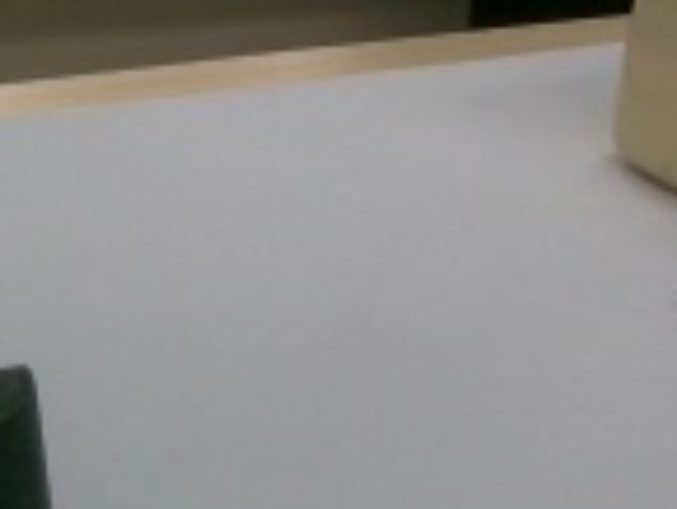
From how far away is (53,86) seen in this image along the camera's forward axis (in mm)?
549

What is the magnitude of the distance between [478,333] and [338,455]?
79 mm

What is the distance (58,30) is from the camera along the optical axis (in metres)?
1.614

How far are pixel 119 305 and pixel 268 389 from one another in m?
0.064

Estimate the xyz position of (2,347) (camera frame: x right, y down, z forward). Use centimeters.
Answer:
(-9.7, 2.8, 30.3)

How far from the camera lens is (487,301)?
0.342 meters

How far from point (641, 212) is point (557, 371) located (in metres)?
0.132

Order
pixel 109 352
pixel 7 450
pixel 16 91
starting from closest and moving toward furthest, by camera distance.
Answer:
1. pixel 7 450
2. pixel 109 352
3. pixel 16 91

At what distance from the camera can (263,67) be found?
58.9cm

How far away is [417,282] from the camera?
350mm

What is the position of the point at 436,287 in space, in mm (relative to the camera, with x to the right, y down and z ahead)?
(34, 12, 349)

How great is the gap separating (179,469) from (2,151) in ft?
0.695

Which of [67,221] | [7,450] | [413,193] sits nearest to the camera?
[7,450]

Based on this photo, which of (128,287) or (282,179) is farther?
(282,179)

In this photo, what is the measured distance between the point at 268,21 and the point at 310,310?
1.510 metres

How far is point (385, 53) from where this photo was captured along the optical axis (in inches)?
24.95

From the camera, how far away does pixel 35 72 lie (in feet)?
5.315

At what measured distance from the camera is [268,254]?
36.2 centimetres

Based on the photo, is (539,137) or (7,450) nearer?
(7,450)

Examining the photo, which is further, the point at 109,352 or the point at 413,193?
the point at 413,193

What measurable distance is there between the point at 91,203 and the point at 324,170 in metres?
0.096

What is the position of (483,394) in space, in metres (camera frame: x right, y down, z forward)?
(0.043, 0.041, 0.293)

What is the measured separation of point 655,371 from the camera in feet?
1.014
